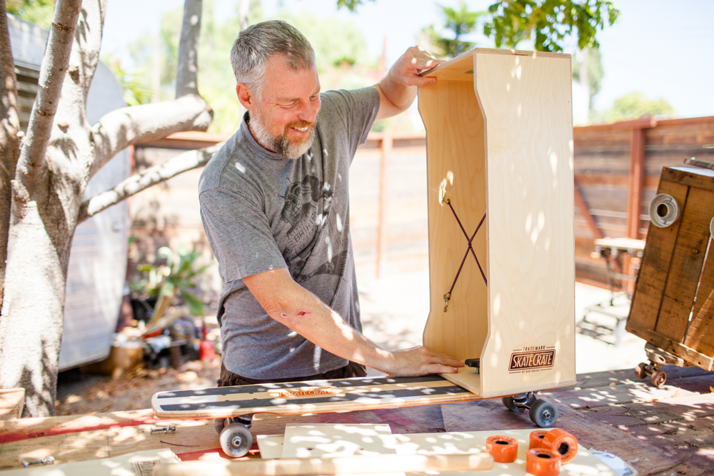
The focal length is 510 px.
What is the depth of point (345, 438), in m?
1.612
